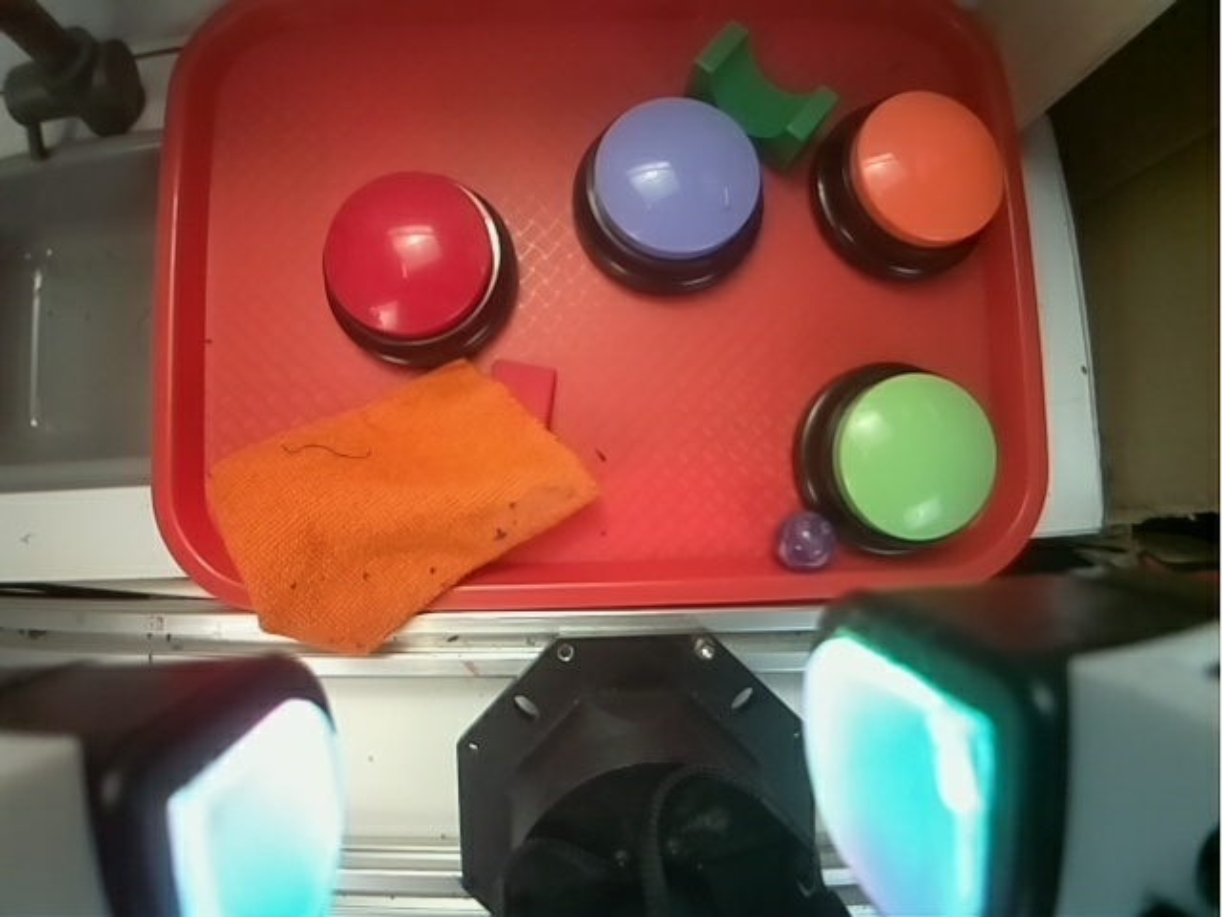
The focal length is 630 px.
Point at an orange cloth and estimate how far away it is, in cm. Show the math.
Pixel: (392, 501)
Endpoints: (246, 590), (520, 405)
Size in pixels = √((520 - 246)² + (590 - 405)²) = 331 px
Physical size ≈ 13.6 cm
Depth = focal length · physical size / size in pixels = 630 · 13.6 / 331 = 25.9 cm
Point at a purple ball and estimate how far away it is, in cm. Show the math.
Pixel: (802, 545)
Endpoints: (776, 539), (835, 539)
Size in pixels = 835 - 776 = 59 px
Physical size ≈ 2.5 cm
Depth = focal length · physical size / size in pixels = 630 · 2.5 / 59 = 26.7 cm
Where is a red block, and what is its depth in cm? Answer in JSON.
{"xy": [529, 388], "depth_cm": 28.4}
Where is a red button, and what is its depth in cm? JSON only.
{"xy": [415, 264], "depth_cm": 25.9}
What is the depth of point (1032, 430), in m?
0.28
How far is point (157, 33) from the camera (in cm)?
29.1
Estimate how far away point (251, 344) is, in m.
0.29
